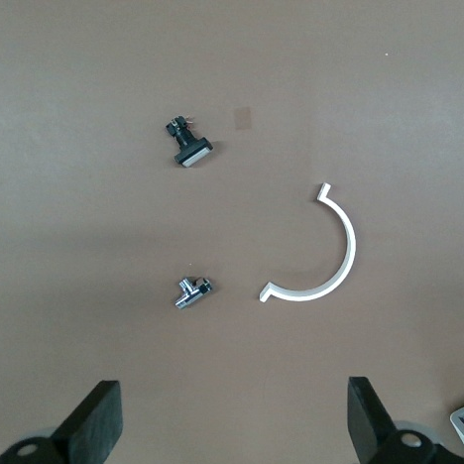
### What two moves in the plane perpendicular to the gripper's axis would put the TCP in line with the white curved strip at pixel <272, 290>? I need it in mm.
Right by 26 millimetres, down by 44 millimetres.

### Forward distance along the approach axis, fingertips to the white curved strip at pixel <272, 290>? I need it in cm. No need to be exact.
40 centimetres.

